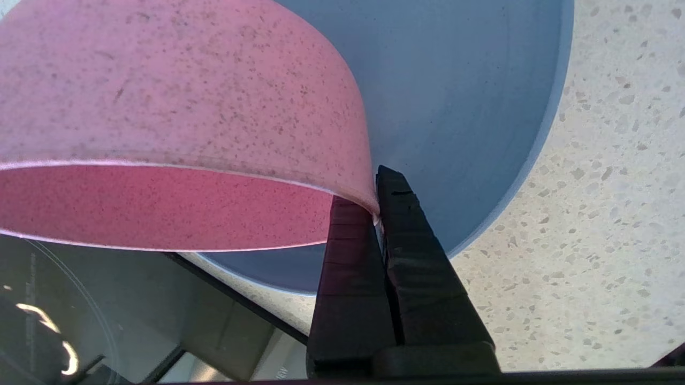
**How far back from the lens is the point at (637, 64)?**
117 millimeters

**How much distance separates the camera from the point at (182, 319)?**
244 millimeters

**the point at (132, 272) or the point at (428, 133) nearer to camera**
the point at (428, 133)

**What is the depth value of the point at (583, 107)?**
125 millimeters

**The point at (167, 322) nearer to the lens than the point at (588, 83)? Write 1 for yes and 0 for no.**
0

**How far is it from the point at (167, 322) over to the point at (132, 272)?**
43 millimeters

